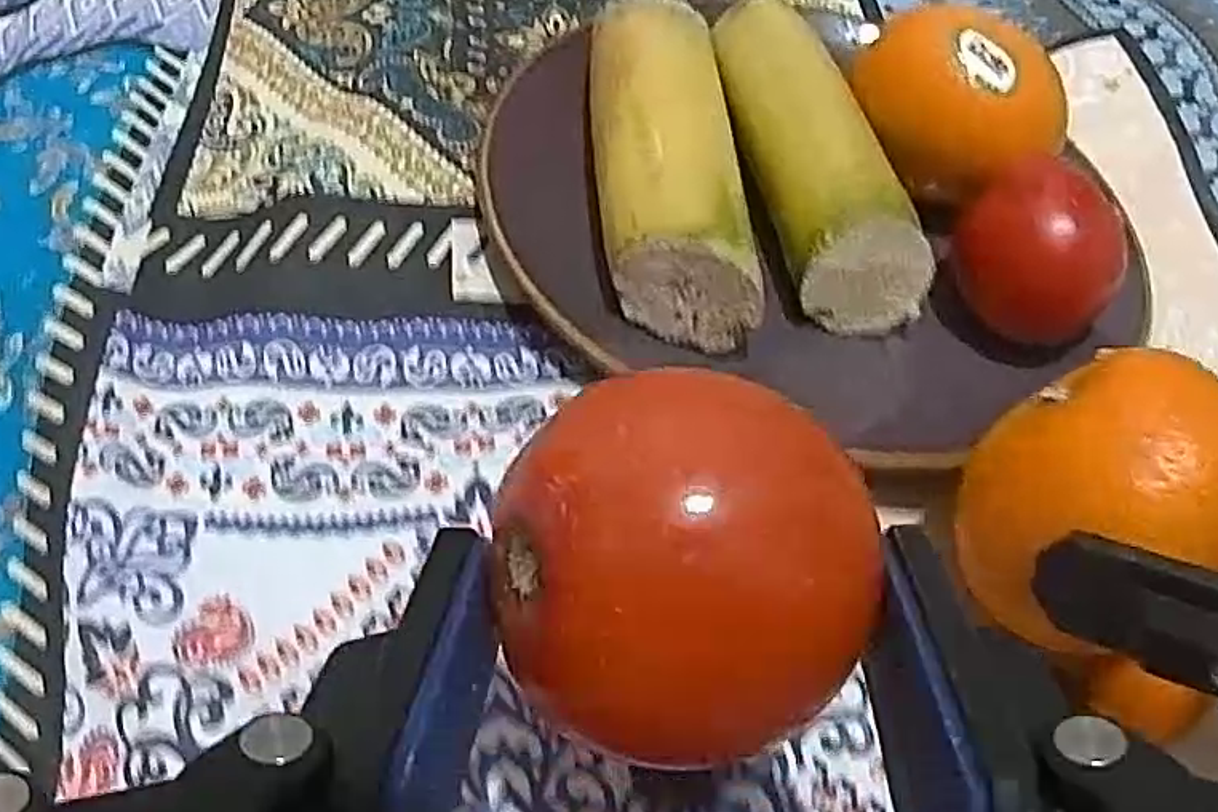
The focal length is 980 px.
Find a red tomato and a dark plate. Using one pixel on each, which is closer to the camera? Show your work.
Red tomato: pixel (688, 568), depth ≈ 9.6 cm
Dark plate: pixel (895, 376), depth ≈ 24.0 cm
Depths: 9.6 < 24.0
Answer: red tomato
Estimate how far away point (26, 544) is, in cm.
16.4
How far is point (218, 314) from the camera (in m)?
0.213
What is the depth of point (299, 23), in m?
0.286
